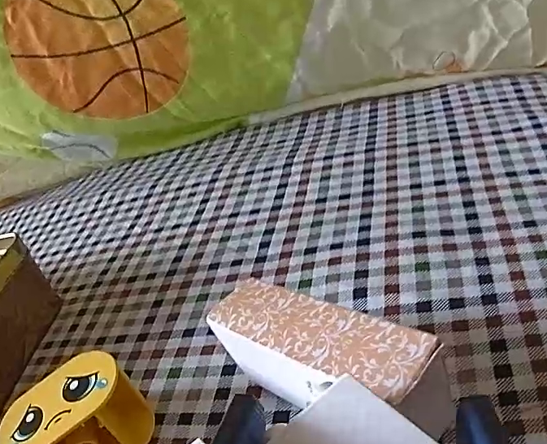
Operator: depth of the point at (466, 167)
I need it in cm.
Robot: About 27.0 cm.
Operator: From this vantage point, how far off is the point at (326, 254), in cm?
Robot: About 24.2 cm.
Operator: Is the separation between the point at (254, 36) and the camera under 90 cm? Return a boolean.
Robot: True
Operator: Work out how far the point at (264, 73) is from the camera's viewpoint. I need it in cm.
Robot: About 36.7 cm.
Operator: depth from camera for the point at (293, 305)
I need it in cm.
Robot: About 15.6 cm.
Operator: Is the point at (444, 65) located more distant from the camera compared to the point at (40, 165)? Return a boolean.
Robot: False
